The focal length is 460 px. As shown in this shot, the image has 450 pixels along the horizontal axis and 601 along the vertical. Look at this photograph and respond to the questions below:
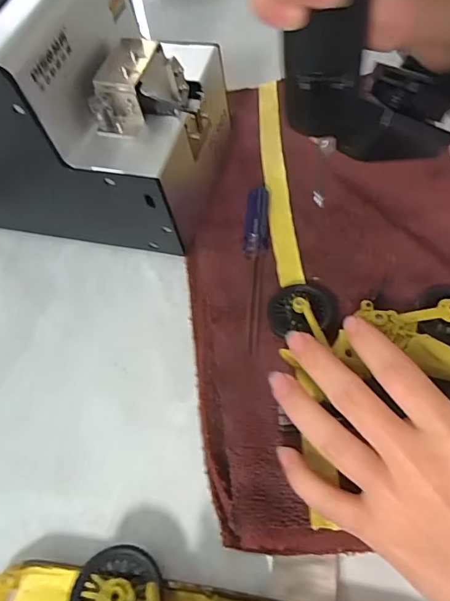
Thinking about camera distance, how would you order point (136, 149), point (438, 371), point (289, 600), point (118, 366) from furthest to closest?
point (118, 366), point (136, 149), point (438, 371), point (289, 600)

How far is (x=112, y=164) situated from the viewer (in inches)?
10.16

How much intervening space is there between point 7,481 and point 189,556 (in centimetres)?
11.0

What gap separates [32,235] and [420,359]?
0.270 meters

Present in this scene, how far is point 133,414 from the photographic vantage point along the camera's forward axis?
0.274 meters

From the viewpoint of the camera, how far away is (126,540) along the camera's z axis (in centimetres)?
23.6

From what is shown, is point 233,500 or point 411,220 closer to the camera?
point 233,500

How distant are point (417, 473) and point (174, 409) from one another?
0.133 m

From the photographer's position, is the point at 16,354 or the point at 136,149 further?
the point at 16,354

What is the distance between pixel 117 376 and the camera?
0.947 feet

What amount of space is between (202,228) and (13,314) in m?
0.137

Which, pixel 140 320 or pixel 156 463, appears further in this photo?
pixel 140 320

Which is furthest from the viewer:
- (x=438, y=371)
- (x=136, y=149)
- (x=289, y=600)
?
(x=136, y=149)

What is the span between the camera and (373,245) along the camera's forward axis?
29.4 centimetres

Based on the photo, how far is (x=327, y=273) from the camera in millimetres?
287

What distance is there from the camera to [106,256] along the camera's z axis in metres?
0.323

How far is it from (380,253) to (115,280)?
176mm

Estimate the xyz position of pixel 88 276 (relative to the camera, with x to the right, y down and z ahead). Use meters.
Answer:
(-0.092, -0.017, 0.322)

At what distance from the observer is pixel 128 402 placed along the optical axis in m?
0.279

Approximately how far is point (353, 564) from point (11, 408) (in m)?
0.204

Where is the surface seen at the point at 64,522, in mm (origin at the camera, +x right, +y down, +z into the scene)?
(-80, 110, 248)

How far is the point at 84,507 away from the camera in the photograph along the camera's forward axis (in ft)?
0.822

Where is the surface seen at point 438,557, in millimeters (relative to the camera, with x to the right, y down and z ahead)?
(87, 104, 193)
